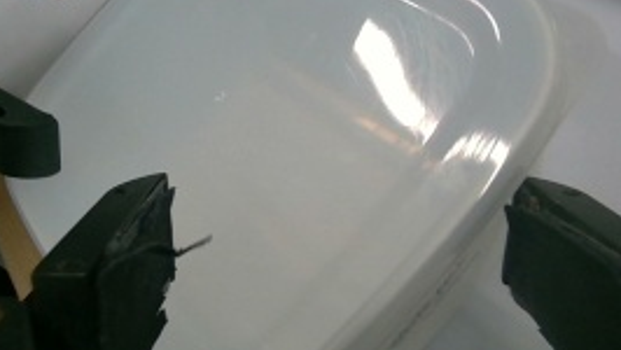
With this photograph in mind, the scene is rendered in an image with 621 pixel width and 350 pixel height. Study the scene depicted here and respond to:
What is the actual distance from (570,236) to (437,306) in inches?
2.84

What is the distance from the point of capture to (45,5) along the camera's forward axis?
0.945 feet

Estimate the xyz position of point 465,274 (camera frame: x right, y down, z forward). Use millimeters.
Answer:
(45, 29, 149)

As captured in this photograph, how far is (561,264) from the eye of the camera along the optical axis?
0.277 feet

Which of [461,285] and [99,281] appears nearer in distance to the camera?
[99,281]

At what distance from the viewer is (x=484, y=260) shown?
149mm

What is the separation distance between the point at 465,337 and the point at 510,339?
1.1 cm

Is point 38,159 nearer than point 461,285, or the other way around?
point 38,159

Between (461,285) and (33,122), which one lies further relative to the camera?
(461,285)

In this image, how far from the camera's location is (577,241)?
8.0 centimetres

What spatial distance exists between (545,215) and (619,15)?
0.115 metres

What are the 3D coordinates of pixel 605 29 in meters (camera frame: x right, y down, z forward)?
(0.096, -0.048, 0.167)

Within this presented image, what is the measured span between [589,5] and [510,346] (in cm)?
11.6

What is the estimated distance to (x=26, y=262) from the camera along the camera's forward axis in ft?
0.763

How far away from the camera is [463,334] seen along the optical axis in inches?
5.60

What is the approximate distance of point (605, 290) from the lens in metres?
0.075

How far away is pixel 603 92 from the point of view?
0.158 meters
